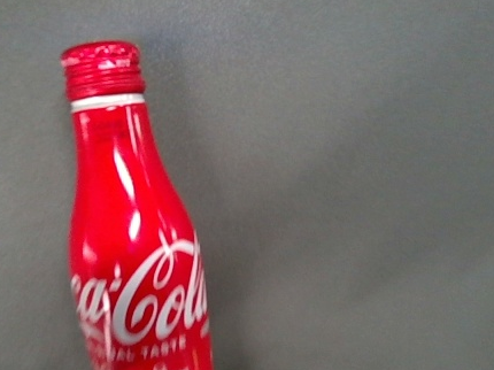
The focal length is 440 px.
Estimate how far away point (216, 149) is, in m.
0.191
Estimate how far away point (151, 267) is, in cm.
14.5
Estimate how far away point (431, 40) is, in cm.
18.9
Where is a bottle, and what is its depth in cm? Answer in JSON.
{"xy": [138, 288], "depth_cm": 14.5}
